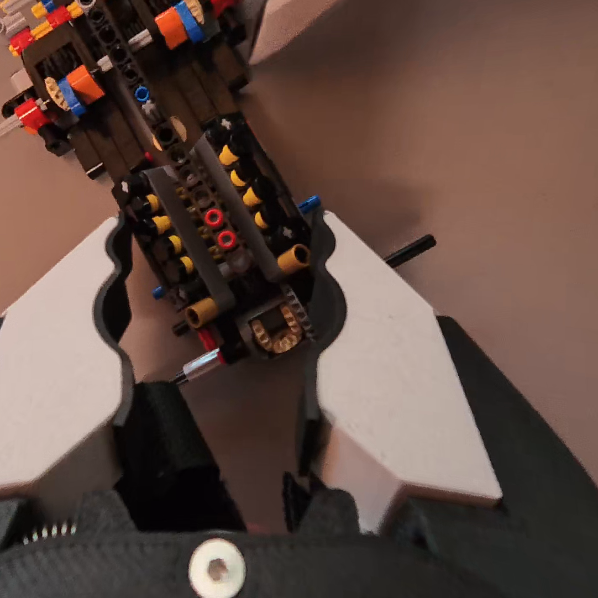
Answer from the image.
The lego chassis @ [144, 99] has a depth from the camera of 14.4 centimeters.
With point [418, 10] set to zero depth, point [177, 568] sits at -12.6 centimeters.
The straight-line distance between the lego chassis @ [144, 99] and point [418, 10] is 11.4 centimeters.
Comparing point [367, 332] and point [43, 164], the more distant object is point [43, 164].
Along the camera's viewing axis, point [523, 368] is 18.1 centimeters out.
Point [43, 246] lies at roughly 16.5 centimeters from the camera.
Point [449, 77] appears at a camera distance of 17.8 centimeters.
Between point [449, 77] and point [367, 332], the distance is 13.4 centimeters.
